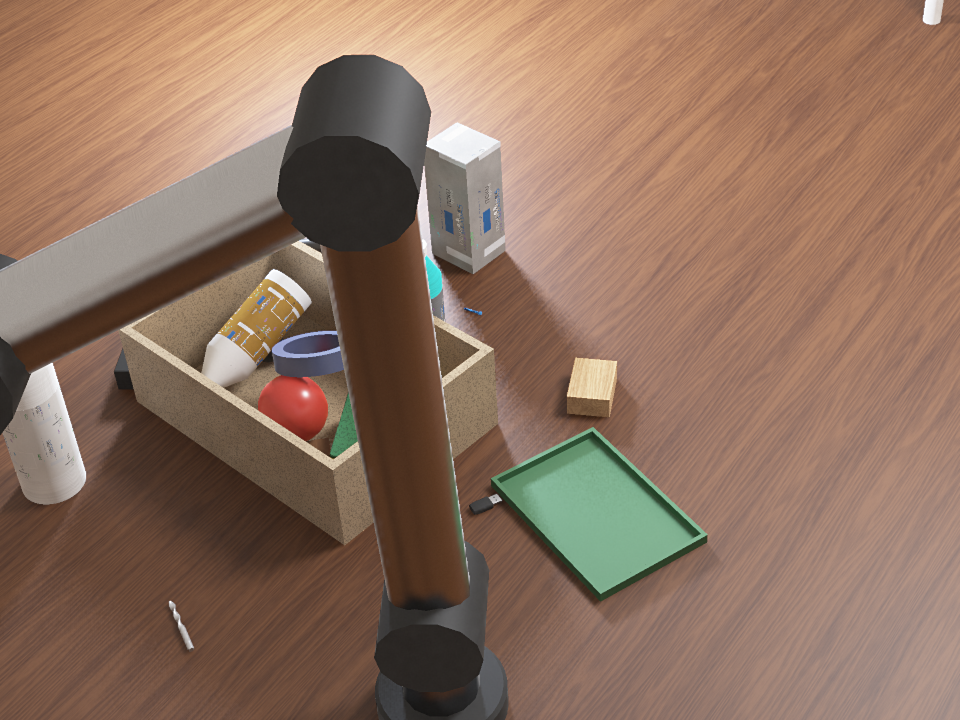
Question: How far away does the block located at (592, 387) sit from the point where this was shot in feet?
Answer: 6.2 ft

Question: How far away does the plug located at (484, 504) sit from the point where this was shot in feet?
Answer: 5.9 ft

Question: How far away does the bottle located at (254, 329) sit from the point where this was shot in feet?
Answer: 6.3 ft

Question: How far away does the box located at (465, 197) sit from the point where this was shot in feet?
Answer: 6.7 ft

Question: How far away does the surface at (269, 281) sit from the point where this was shot in feet?
Answer: 6.4 ft

